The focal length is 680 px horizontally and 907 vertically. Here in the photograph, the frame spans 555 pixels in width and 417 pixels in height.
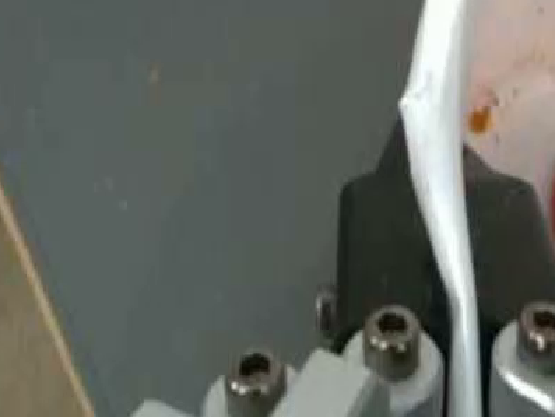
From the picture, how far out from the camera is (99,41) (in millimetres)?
248

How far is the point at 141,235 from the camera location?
22.2cm

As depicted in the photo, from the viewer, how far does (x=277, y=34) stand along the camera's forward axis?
24.7 centimetres

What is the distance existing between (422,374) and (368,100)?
6.00 inches

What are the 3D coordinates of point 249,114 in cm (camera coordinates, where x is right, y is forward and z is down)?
(-0.9, 23.6, -2.5)

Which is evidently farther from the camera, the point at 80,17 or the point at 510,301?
the point at 80,17

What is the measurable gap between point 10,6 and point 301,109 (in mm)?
109

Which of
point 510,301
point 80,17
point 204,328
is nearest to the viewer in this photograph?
point 510,301

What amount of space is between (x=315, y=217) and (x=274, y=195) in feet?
0.048

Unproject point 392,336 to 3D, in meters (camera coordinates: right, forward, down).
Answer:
(0.016, 0.091, 0.013)

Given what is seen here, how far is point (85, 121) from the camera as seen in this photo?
0.778 feet

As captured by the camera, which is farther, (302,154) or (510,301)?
(302,154)

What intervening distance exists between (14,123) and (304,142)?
0.313 feet

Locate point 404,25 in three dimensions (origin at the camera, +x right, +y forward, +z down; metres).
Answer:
(0.047, 0.245, -0.051)

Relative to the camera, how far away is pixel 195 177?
0.229 m

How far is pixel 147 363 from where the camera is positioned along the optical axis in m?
0.207

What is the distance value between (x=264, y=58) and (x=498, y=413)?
16.8cm

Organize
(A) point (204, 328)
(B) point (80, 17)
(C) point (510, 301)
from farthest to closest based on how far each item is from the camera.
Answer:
(B) point (80, 17)
(A) point (204, 328)
(C) point (510, 301)

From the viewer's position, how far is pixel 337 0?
25.0cm

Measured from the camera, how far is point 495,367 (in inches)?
3.51

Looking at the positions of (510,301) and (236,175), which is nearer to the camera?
(510,301)

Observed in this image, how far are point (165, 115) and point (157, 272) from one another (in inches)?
1.70

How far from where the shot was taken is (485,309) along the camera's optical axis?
0.321 ft
